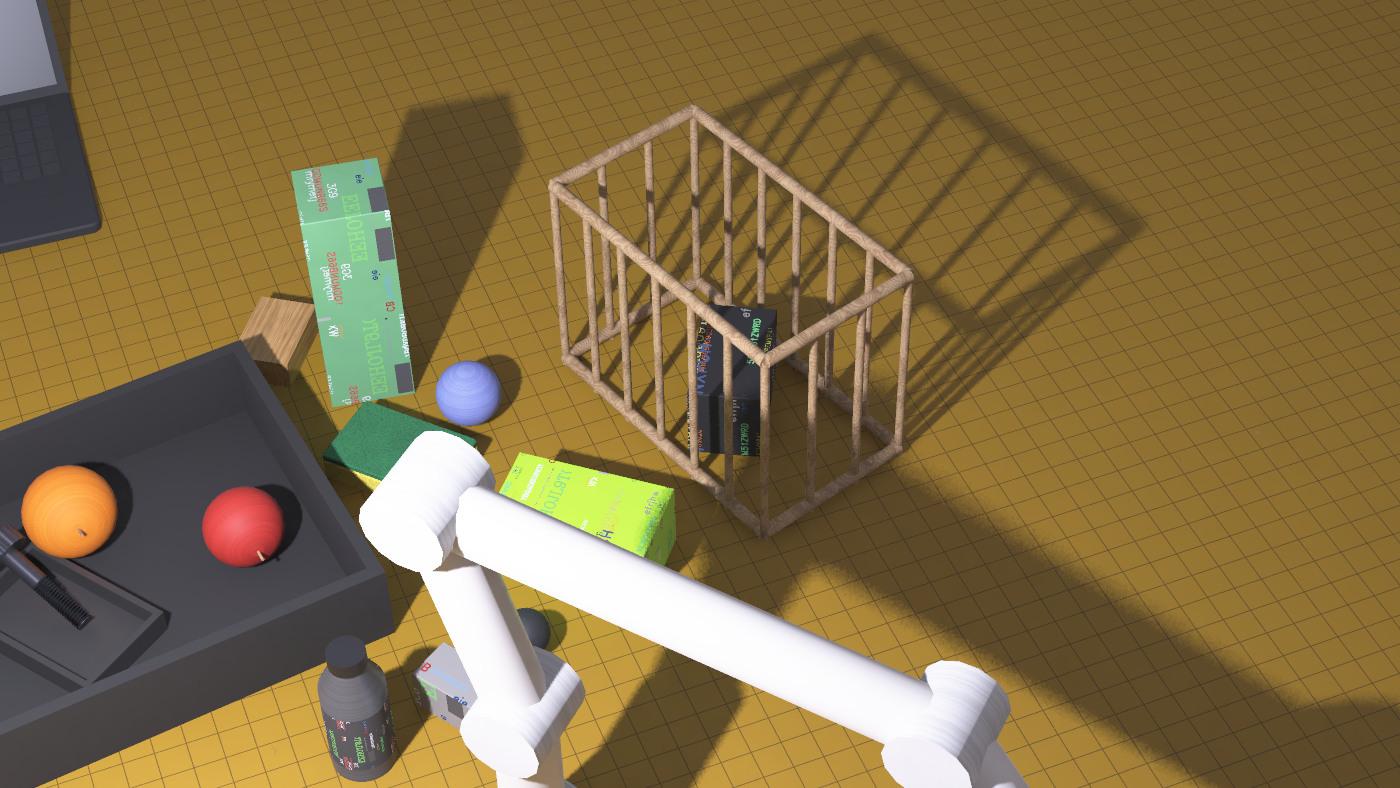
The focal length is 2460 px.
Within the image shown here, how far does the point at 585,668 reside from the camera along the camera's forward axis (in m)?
1.95

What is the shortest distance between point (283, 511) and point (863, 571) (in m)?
0.49

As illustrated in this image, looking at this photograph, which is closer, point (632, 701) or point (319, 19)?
point (632, 701)

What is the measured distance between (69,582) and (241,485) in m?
0.17

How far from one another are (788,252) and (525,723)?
0.73 metres

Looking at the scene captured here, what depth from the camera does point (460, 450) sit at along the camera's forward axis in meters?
1.59

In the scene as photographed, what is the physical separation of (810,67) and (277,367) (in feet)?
2.14

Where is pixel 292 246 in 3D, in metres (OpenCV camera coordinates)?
(-0.381, -0.138, 2.303)

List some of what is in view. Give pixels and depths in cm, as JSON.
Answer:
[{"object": "bottle", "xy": [356, 712], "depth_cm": 181.8}, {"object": "bolt", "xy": [38, 578], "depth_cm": 197.2}]

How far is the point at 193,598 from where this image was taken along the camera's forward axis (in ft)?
6.58

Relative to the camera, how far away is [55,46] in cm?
243.5

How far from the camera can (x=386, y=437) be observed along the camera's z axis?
82.35 inches

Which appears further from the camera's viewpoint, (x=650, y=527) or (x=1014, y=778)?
(x=650, y=527)

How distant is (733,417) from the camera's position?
2076 millimetres

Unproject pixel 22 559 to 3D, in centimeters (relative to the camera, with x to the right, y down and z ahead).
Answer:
(-54.3, 13.3, 197.6)

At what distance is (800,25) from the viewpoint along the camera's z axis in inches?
99.47

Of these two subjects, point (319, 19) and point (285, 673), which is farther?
point (319, 19)

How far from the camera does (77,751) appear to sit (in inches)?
73.93
